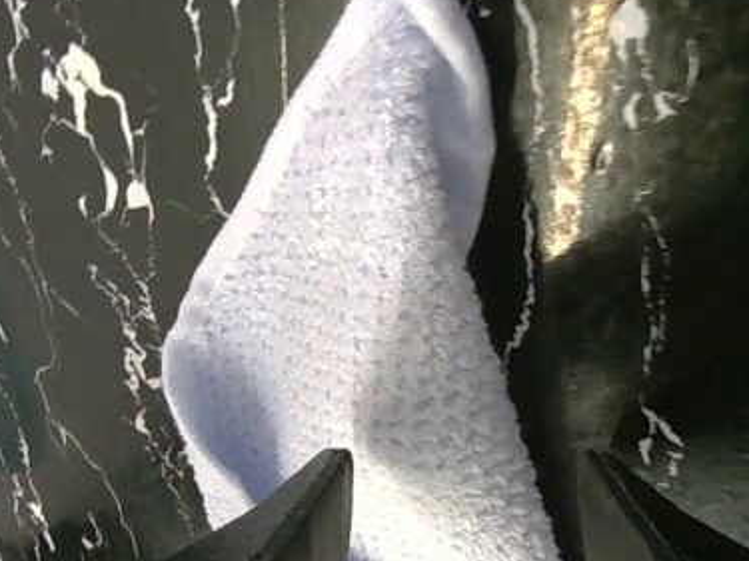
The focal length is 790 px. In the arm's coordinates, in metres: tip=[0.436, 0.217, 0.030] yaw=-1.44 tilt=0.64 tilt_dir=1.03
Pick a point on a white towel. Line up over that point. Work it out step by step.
White towel: pixel (330, 326)
Going straight down, the gripper lands at: (479, 450)
Gap right in the picture ≈ -0.031 m
Gap up in the picture ≈ 0.021 m
Picture right, in the arm's axes = (cos(yaw), sin(yaw)) = (cos(-1.44), sin(-1.44)) = (0.130, -0.991)
Picture up, in the arm's axes = (-sin(yaw), cos(yaw)) = (0.991, 0.130)
Move = gap right × picture right + gap up × picture up = -0.031 × (0.130, -0.991) + 0.021 × (0.991, 0.130) = (0.017, 0.033) m
Goal = tip + move = (0.436, 0.217) + (0.017, 0.033) = (0.453, 0.250) m
Length of the move = √(0.017² + 0.033²) = 0.037 m
Lined up to begin with (within 0.02 m)? 0.037 ≥ 0.02, so no
